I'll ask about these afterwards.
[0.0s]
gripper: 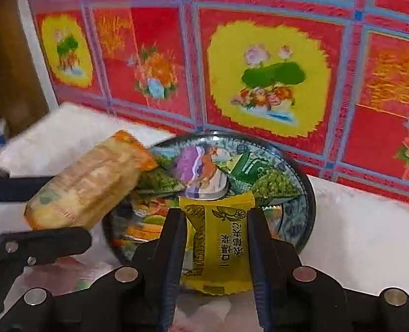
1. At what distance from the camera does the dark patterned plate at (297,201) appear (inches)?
9.5
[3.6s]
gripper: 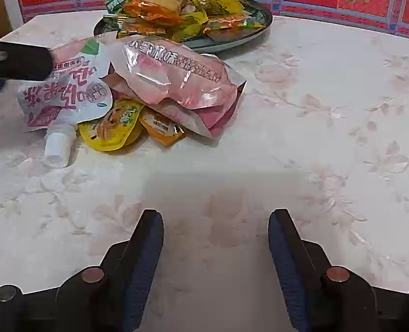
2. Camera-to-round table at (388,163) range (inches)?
5.8
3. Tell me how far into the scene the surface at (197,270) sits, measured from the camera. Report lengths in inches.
4.7
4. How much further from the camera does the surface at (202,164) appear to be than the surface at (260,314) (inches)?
2.2
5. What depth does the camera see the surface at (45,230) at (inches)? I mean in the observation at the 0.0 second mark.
5.7
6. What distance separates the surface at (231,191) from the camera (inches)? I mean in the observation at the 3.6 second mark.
5.8
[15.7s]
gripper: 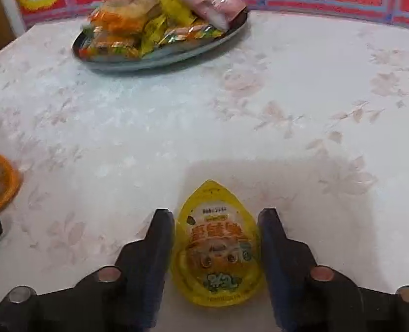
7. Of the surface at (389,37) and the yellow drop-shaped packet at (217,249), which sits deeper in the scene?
surface at (389,37)
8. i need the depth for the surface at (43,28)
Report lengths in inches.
15.0
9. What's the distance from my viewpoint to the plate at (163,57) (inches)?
8.4
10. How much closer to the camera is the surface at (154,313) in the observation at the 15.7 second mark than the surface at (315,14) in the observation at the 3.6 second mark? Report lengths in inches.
9.0
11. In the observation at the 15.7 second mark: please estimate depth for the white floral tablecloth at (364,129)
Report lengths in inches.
6.4
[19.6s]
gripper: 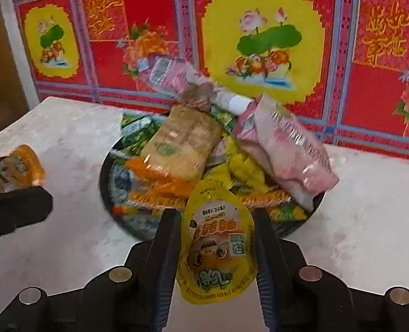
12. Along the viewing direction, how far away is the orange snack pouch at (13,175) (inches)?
5.1
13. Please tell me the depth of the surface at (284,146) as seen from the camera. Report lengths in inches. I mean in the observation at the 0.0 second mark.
11.4
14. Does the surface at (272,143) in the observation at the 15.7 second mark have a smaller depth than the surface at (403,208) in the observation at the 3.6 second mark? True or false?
False
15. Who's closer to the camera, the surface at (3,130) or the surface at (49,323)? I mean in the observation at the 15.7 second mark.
surface at (49,323)
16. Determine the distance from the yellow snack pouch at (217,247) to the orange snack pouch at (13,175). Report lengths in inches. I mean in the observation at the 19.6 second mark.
4.1
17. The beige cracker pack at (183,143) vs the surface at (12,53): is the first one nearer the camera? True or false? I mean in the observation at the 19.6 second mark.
True
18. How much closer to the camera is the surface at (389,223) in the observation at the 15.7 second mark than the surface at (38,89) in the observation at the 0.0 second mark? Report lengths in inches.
13.9
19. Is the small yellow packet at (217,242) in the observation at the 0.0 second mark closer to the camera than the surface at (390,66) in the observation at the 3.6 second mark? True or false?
True
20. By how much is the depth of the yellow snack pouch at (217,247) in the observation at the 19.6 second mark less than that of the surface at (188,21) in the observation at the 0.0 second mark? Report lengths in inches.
5.8
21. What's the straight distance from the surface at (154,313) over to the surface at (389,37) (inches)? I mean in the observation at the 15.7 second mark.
11.5
